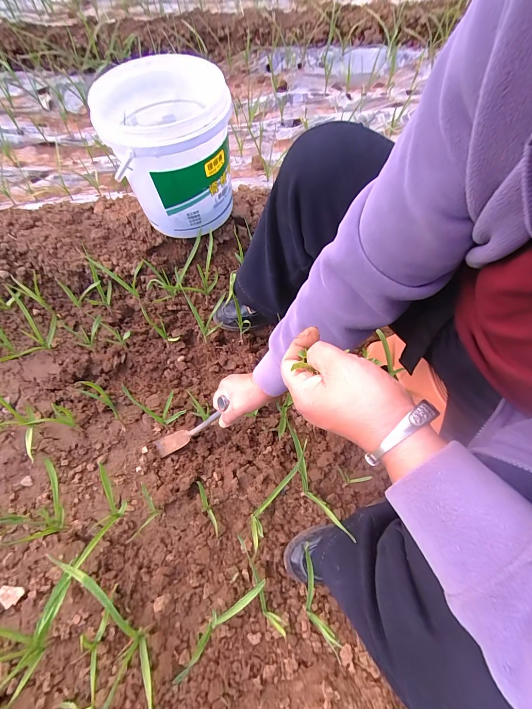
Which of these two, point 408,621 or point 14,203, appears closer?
point 408,621

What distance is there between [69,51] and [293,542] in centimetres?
201.7

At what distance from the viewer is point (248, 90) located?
1431mm

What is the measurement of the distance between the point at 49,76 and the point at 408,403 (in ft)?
6.29

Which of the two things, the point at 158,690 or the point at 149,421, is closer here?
the point at 158,690

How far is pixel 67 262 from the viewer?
2.616ft

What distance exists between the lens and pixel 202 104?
74.0 cm

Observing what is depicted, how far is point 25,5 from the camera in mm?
1663

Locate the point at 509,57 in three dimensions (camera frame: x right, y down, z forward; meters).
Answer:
(0.115, -0.140, 0.150)

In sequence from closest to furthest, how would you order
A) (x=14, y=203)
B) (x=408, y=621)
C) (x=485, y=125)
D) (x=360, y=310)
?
1. (x=485, y=125)
2. (x=408, y=621)
3. (x=360, y=310)
4. (x=14, y=203)

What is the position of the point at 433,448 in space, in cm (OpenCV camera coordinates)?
(10.5, 5.9, 19.4)

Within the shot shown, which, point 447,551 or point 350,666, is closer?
point 447,551

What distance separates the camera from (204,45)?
57.36 inches

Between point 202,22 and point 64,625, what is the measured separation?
2.25 metres

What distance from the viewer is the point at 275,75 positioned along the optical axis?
4.763 feet

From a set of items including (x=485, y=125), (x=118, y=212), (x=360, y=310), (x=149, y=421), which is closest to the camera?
(x=485, y=125)

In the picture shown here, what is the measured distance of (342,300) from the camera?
0.36 meters

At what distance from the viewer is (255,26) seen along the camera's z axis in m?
1.49

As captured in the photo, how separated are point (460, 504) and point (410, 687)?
17.0 centimetres

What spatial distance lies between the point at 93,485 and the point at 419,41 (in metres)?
2.27

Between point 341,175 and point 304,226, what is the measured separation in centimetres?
7.0

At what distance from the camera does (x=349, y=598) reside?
0.38 metres

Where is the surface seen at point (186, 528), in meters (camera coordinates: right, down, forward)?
(-0.162, 0.353, 0.612)
